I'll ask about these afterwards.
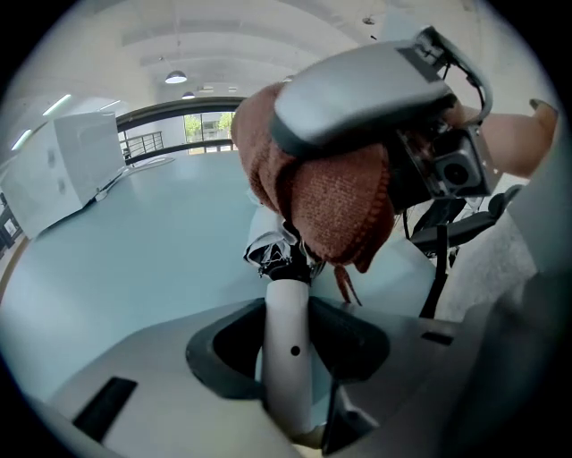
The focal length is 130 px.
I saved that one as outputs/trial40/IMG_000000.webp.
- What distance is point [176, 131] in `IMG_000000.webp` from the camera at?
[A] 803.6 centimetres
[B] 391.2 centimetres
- B
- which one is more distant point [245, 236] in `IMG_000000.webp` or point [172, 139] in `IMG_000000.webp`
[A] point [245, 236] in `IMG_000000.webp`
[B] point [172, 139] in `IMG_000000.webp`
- B
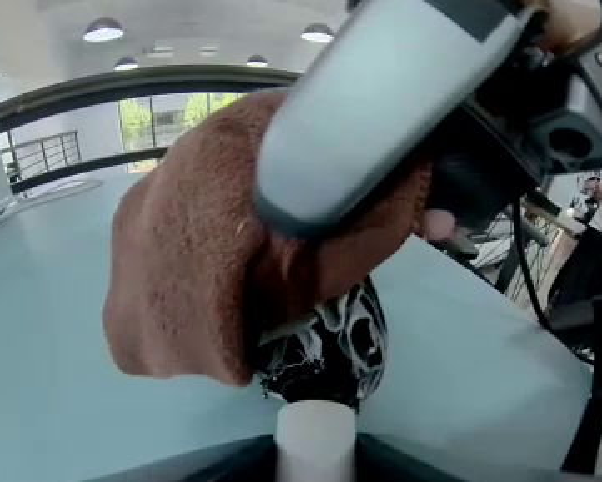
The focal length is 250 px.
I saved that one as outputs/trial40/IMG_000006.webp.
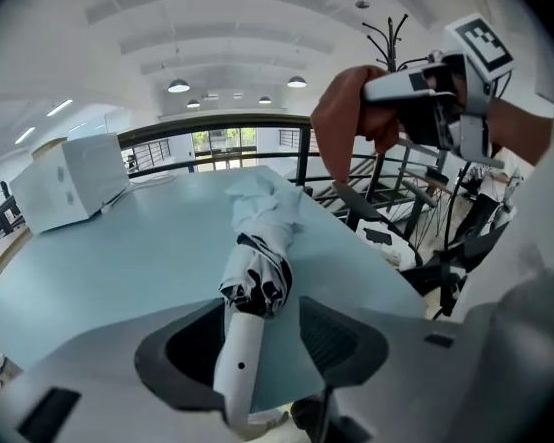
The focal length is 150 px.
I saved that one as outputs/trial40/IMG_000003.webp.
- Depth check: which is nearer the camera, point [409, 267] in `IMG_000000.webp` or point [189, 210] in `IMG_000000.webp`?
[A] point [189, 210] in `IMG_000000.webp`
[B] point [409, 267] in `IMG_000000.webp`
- B
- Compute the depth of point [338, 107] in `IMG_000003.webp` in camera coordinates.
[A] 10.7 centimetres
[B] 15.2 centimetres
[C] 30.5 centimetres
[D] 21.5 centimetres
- B
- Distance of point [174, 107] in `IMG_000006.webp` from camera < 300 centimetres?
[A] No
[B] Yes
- A
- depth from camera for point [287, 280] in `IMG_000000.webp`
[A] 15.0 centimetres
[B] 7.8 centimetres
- B
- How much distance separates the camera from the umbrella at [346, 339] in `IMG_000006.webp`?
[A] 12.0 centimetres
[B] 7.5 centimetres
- B
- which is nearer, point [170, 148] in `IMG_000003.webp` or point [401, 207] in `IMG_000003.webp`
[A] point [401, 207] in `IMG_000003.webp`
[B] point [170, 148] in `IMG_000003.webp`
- A
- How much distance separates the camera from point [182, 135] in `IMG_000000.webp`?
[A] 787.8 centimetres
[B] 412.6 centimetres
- B
